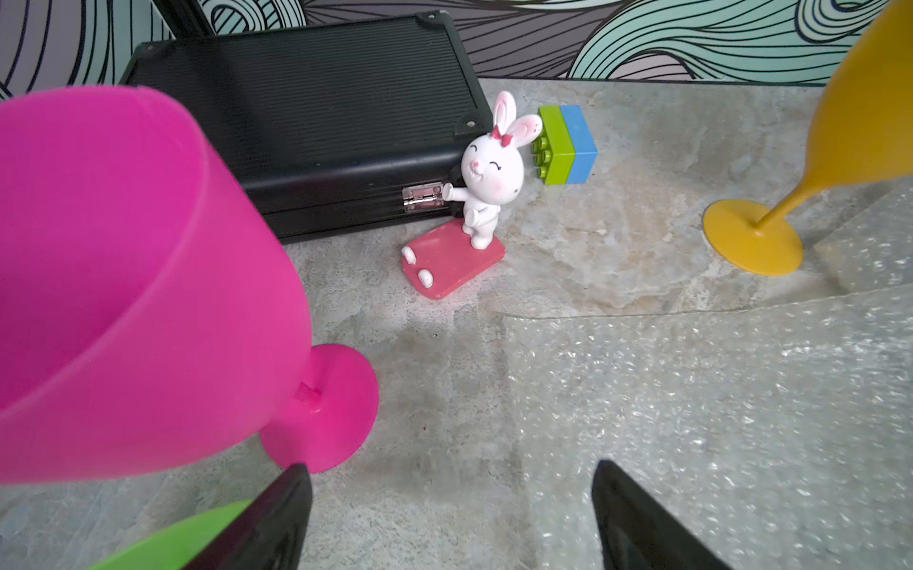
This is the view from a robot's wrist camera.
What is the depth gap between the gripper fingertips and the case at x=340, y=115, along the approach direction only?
around 21.4 cm
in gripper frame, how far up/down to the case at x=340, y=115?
8.9 cm up
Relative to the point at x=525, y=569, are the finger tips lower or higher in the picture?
higher
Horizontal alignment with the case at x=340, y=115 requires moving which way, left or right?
left
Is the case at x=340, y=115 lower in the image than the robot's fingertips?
no
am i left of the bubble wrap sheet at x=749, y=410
yes
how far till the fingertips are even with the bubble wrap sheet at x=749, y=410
around 8.3 cm
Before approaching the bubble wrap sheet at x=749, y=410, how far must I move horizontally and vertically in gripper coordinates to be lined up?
18.6 cm right, 6.4 cm down
